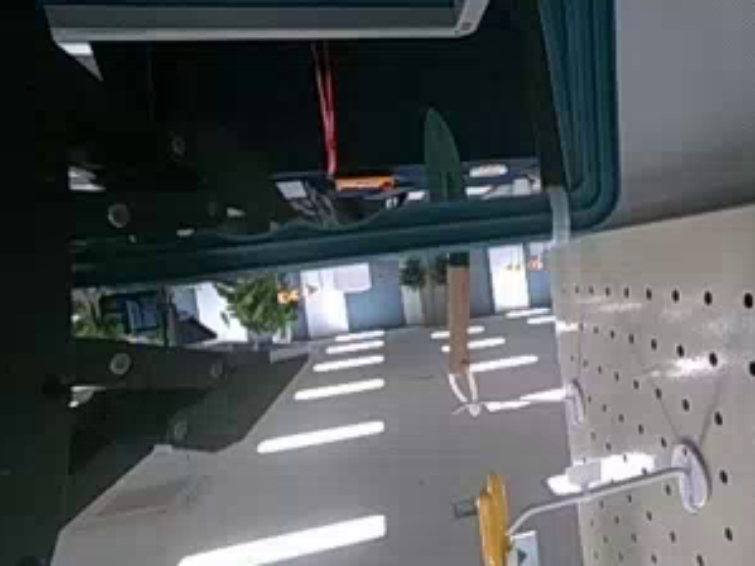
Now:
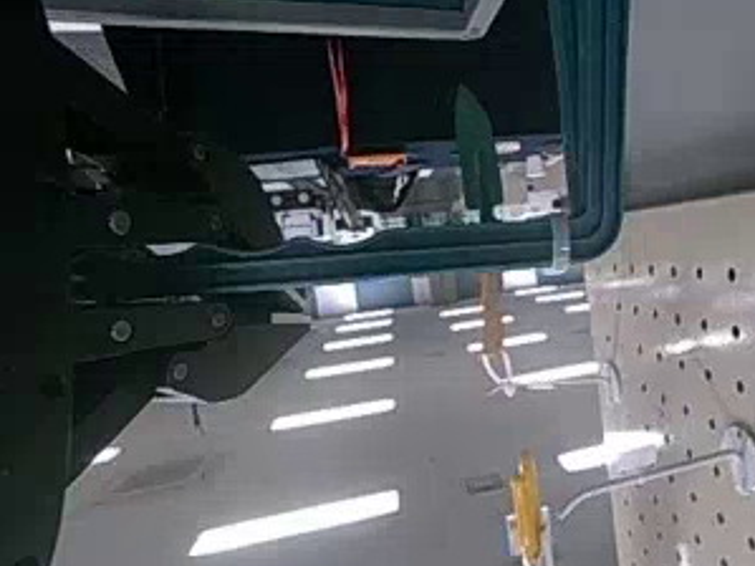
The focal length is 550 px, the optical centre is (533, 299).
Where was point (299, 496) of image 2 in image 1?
[283, 521]
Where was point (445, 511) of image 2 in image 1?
[432, 536]
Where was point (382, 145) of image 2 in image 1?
[368, 167]
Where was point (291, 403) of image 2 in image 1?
[280, 424]
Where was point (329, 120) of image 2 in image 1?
[318, 143]
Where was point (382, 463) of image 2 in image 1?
[369, 487]
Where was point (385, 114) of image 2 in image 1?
[372, 138]
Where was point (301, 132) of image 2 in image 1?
[289, 155]
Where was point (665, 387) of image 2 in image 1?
[622, 406]
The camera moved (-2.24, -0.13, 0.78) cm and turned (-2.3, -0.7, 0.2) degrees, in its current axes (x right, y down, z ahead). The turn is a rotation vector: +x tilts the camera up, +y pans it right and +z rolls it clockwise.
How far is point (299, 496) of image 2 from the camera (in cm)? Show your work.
In image 1: (283, 521)
Lens distortion: small
Corrected for the turn = (283, 521) rotated by (2.3, 0.7, -0.2) degrees = (295, 495)
Disparity in x = 295 - 299 = -4 px, too small to triangulate
Depth ≈ 367.1 cm
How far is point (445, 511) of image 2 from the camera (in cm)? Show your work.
In image 1: (432, 536)
Lens distortion: small
Corrected for the turn = (432, 536) rotated by (2.3, 0.7, -0.2) degrees = (441, 510)
Disparity in x = 441 - 445 = -4 px, too small to triangulate
Depth ≈ 342.1 cm
